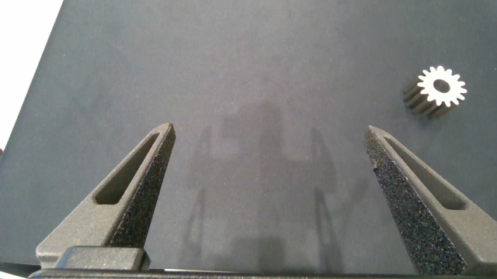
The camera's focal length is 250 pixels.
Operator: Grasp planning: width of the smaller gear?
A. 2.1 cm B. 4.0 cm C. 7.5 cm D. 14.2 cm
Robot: B
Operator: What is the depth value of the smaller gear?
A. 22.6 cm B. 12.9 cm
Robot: A
